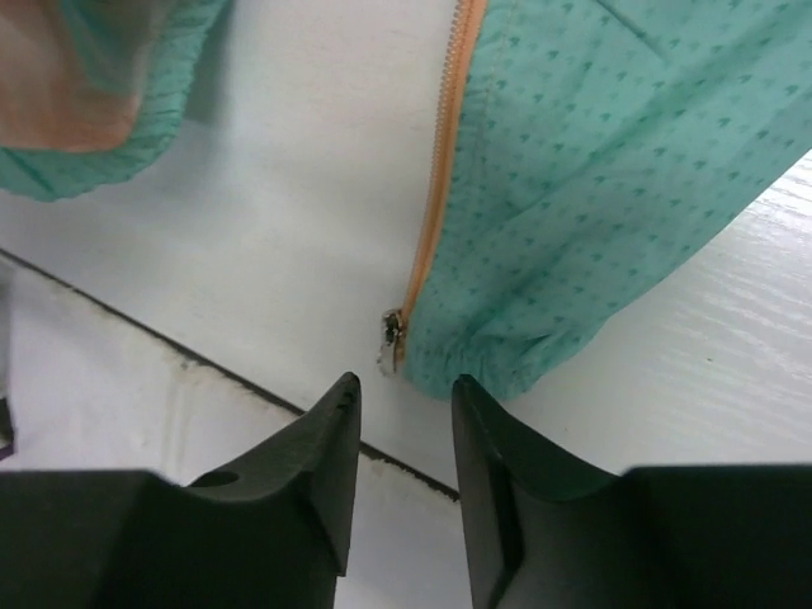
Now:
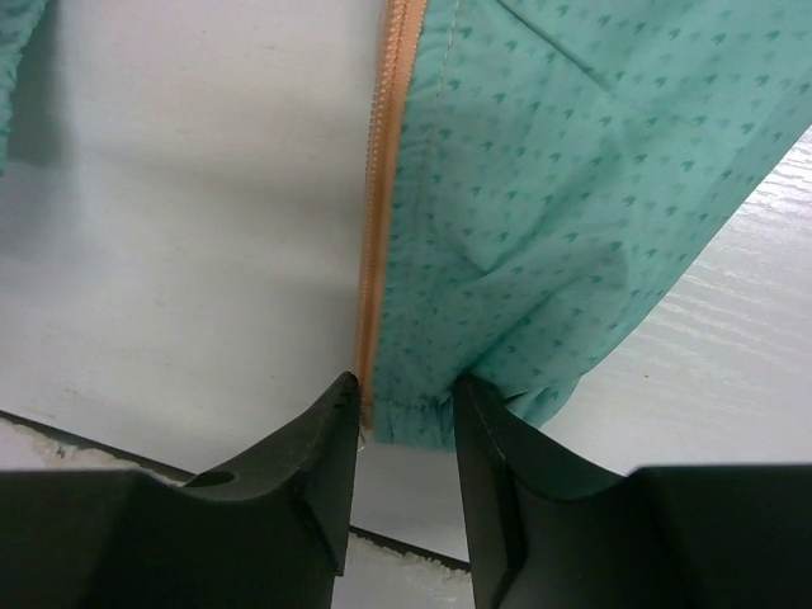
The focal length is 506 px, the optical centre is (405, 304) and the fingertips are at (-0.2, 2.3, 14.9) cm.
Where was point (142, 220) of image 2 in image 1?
[272, 175]
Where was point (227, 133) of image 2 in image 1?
[349, 103]
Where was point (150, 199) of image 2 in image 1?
[280, 158]
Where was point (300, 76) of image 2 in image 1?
[415, 56]
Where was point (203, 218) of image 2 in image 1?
[318, 175]
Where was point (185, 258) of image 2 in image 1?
[300, 208]
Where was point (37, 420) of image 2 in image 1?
[170, 337]
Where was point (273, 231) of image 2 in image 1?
[374, 189]
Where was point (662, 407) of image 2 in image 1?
[722, 393]
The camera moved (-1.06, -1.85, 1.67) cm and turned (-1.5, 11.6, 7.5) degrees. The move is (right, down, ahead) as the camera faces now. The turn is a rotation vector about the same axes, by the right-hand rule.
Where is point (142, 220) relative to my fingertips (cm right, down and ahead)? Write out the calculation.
Same point in image 1: (272, 175)
Lens distortion: small
With the camera's turn undone = (272, 175) rotated by (1.5, -11.6, -7.5) degrees = (135, 177)
Parallax in y = 177 - 220 = -43 px
Pixels from centre = 177 - 304 = -127 px
Depth = (focal length · move down - pixels from centre · move ahead) / parallax = (506 · (-1.85) - (-127) · 1.67) / (-43) = (-936.1 - (-212.09)) / (-43) = -724.01 / (-43) = 16.8 cm
Right of the camera = (x - centre x) · depth / focal length = (142 - 405) · 16.8 / 506 = -8.7 cm
Down from the camera = (y - centre y) · depth / focal length = (220 - 304) · 16.8 / 506 = -2.8 cm
From the fingertips = (right, down, depth) - fingertips = (-8.7, -2.8, 16.8) - (-0.2, 2.3, 14.9) = (-8.5, -5.1, 1.9) cm
Between the fingers? no
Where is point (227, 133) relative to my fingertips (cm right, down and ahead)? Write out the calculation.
Same point in image 1: (349, 103)
Lens distortion: small
With the camera's turn undone = (349, 103) rotated by (1.5, -11.6, -7.5) degrees = (212, 93)
Parallax in y = 93 - 133 = -40 px
Pixels from centre = 93 - 304 = -211 px
Depth = (focal length · move down - pixels from centre · move ahead) / parallax = (506 · (-1.85) - (-211) · 1.67) / (-40) = (-936.1 - (-352.37)) / (-40) = -583.73 / (-40) = 14.6 cm
Right of the camera = (x - centre x) · depth / focal length = (227 - 405) · 14.6 / 506 = -5.1 cm
Down from the camera = (y - centre y) · depth / focal length = (133 - 304) · 14.6 / 506 = -4.9 cm
From the fingertips = (right, down, depth) - fingertips = (-5.1, -4.9, 14.6) - (-0.2, 2.3, 14.9) = (-4.9, -7.2, -0.3) cm
Between the fingers? no
